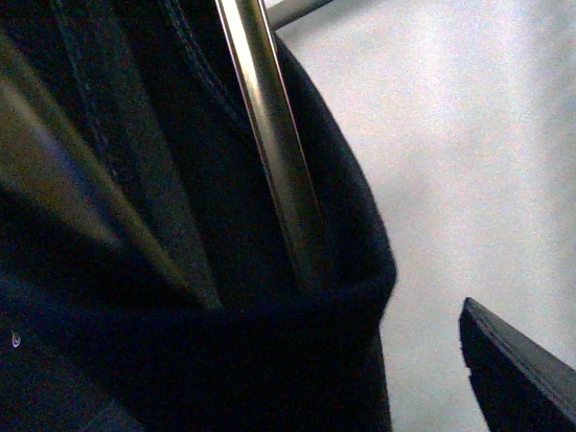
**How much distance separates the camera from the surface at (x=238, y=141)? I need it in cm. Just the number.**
10.9

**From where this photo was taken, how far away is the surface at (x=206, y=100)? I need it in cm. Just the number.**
11.0

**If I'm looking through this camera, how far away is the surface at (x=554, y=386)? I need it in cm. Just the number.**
7.0

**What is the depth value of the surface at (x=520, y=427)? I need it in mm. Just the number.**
77

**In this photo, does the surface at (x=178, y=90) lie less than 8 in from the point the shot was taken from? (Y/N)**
Y.

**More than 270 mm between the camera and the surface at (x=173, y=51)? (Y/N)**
N.

